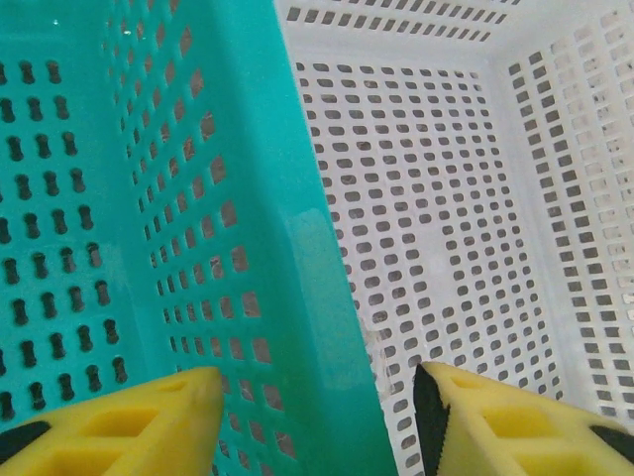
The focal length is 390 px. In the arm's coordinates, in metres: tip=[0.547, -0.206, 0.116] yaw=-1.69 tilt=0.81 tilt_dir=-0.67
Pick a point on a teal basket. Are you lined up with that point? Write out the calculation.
Teal basket: at (168, 243)
Spot straight below the gripper: (317, 383)
Gap right in the picture: about -0.031 m
Gap up in the picture: about 0.042 m
Picture right, in the arm's axes = (cos(yaw), sin(yaw)) = (cos(-1.69), sin(-1.69)) = (-0.119, -0.993)
Picture up, in the arm's axes = (-sin(yaw), cos(yaw)) = (0.993, -0.119)
Move = gap right * picture right + gap up * picture up = -0.031 * (-0.119, -0.993) + 0.042 * (0.993, -0.119) = (0.045, 0.026) m
Goal = tip + move = (0.547, -0.206) + (0.045, 0.026) = (0.592, -0.180) m
Length of the move = sqrt(0.045^2 + 0.026^2) = 0.052 m
Lined up (within 0.02 m)? 0.052 >= 0.02, so no
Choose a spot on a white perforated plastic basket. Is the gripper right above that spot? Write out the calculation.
White perforated plastic basket: at (470, 121)
Spot straight below the gripper: (317, 383)
Gap right in the picture: about 0.162 m
Gap up in the picture: about 0.149 m
Picture right, in the arm's axes = (cos(yaw), sin(yaw)) = (cos(-1.69), sin(-1.69)) = (-0.119, -0.993)
Picture up, in the arm's axes = (-sin(yaw), cos(yaw)) = (0.993, -0.119)
Move = gap right * picture right + gap up * picture up = 0.162 * (-0.119, -0.993) + 0.149 * (0.993, -0.119) = (0.129, -0.179) m
Goal = tip + move = (0.547, -0.206) + (0.129, -0.179) = (0.676, -0.385) m
Length of the move = sqrt(0.129^2 + (-0.179)^2) = 0.221 m
Lined up (within 0.02 m)? 0.221 >= 0.02, so no
